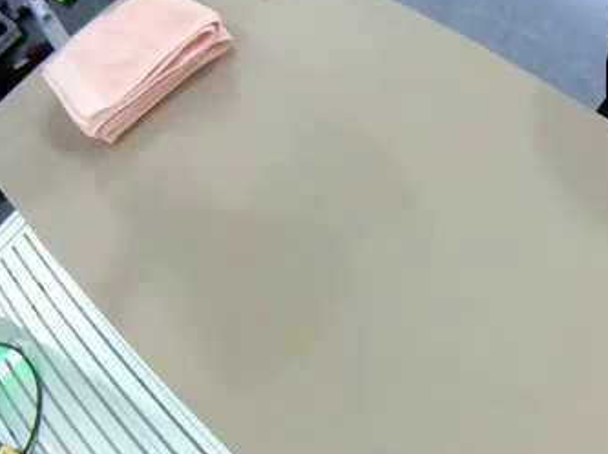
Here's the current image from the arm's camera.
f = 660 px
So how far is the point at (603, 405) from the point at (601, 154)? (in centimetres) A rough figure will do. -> Roughly 31 centimetres in a straight line.
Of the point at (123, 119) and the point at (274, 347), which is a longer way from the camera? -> Farther: the point at (123, 119)
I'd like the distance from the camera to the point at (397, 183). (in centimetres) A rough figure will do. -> Roughly 78 centimetres.
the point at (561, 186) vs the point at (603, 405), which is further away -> The point at (561, 186) is further.
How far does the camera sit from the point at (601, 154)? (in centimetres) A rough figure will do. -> Around 74 centimetres.
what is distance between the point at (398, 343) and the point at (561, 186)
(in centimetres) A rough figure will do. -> Around 27 centimetres, point to point.
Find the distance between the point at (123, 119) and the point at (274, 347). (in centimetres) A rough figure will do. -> approx 42 centimetres
